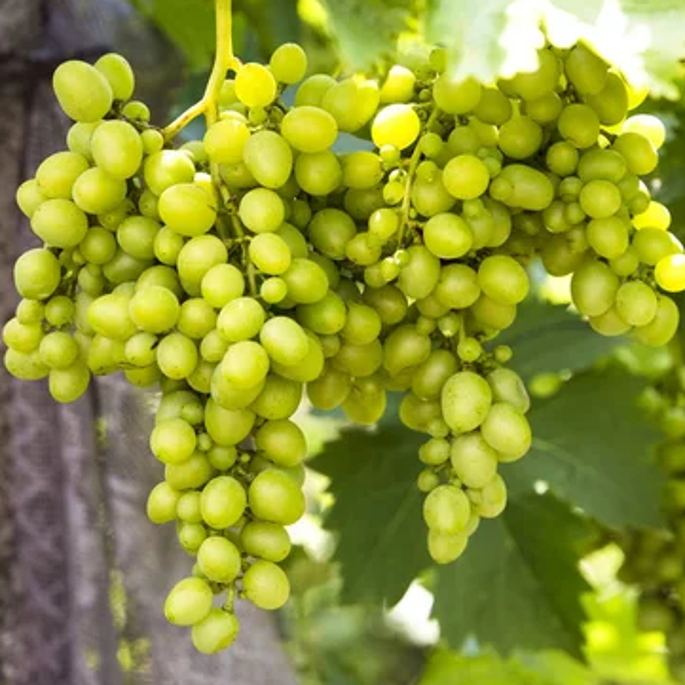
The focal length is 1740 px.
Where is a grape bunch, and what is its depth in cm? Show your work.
Position in the image: (334, 279)
Edges: (10, 370), (653, 166)
Apparent size = sqrt((653 - 10)^2 + (370 - 166)^2) = 675 px
Actual size: about 22.0 cm
Distance = focal length * actual size / apparent size = 1740 * 22.0 / 675 = 56.7 cm
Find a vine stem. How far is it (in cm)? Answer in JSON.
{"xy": [217, 65], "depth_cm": 57.6}
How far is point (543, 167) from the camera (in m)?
0.581
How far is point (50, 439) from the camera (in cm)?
90.1
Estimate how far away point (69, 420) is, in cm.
89.2
